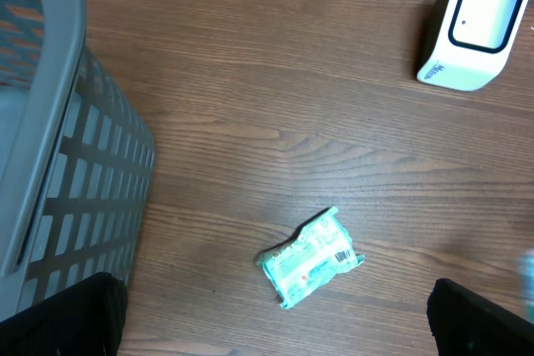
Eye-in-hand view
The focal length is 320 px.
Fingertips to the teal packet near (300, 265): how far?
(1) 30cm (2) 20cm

1

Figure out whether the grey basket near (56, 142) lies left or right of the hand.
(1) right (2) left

2

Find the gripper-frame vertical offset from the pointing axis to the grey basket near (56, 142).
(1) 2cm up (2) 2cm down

1

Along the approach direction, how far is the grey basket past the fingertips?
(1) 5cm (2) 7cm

2

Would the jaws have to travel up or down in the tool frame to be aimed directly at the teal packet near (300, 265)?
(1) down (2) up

1

